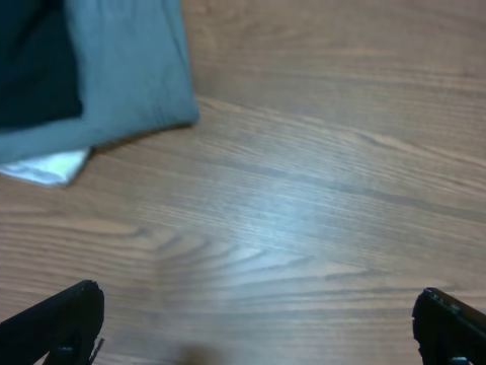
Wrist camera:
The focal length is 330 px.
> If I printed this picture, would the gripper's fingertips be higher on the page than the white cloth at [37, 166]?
No.
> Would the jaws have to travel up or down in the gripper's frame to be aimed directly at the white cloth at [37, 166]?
It's down.
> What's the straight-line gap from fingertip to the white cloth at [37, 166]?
30.5cm from the fingertips.
